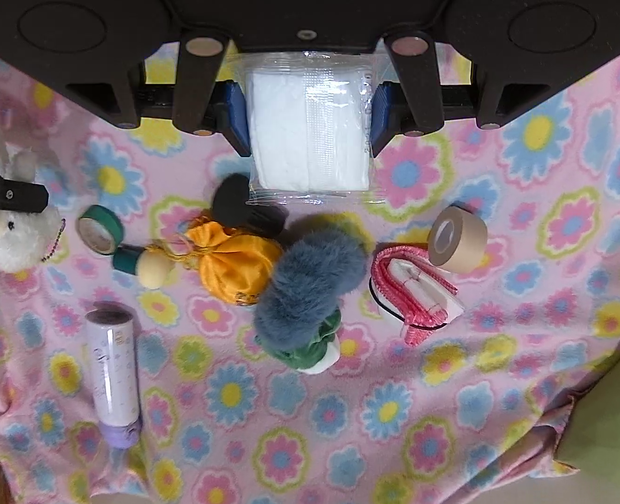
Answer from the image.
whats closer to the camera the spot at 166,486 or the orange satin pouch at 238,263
The orange satin pouch at 238,263 is closest.
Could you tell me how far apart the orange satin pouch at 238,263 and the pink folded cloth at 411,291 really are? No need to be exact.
Around 137 mm, point to point.
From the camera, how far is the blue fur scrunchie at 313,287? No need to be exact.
That's 238 mm.
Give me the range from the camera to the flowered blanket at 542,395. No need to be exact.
About 366 mm from the camera.
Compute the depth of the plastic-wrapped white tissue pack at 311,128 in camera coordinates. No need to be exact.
Depth: 122 mm.
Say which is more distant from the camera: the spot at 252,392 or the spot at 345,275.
The spot at 252,392 is deeper.
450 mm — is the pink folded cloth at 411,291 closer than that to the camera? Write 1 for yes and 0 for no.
1
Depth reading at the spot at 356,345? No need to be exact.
The camera is 396 mm from the spot at 356,345.
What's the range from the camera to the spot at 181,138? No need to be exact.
Roughly 218 mm from the viewpoint.
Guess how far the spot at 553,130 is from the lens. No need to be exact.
It's 201 mm away.
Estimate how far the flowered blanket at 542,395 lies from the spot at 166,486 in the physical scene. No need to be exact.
About 508 mm apart.
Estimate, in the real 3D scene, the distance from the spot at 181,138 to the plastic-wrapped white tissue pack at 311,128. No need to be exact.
Straight line: 135 mm.
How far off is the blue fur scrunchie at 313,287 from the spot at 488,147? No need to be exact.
160 mm or so.
